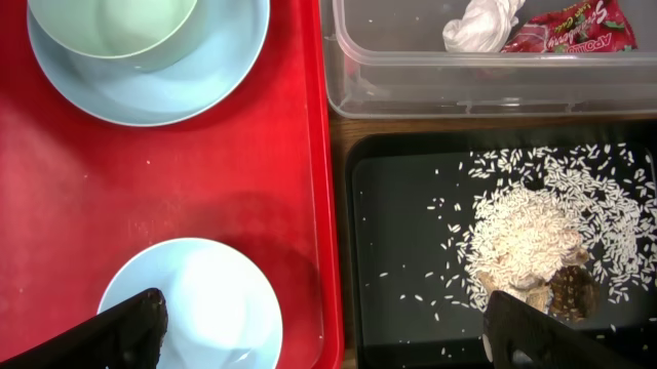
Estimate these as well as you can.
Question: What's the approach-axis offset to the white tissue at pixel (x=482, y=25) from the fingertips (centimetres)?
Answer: 19.8

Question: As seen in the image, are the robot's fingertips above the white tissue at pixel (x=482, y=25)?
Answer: No

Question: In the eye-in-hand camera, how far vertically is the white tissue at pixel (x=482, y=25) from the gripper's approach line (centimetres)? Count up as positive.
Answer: +7.6

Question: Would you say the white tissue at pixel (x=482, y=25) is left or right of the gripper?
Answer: right

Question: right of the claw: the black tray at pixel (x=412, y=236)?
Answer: Yes

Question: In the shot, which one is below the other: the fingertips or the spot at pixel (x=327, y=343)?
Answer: The spot at pixel (x=327, y=343)

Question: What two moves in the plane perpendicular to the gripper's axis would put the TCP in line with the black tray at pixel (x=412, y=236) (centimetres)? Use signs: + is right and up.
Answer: [+6.7, -7.5]

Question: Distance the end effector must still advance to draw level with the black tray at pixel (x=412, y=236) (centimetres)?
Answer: 14.9

